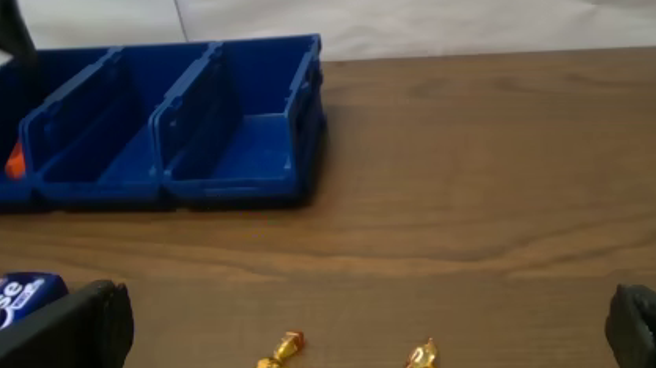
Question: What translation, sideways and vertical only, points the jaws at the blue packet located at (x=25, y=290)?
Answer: Translate 20.5 cm left and 14.9 cm down.

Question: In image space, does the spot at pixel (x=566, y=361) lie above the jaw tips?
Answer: No.

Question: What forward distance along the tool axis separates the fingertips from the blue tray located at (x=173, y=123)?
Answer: 25.1 cm ahead.

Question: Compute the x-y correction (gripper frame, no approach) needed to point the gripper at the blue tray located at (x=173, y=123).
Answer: It's 14.9 cm left and 9.8 cm down in the gripper's frame.

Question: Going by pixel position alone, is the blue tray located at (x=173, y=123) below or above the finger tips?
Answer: The blue tray located at (x=173, y=123) appears above the finger tips in the picture.

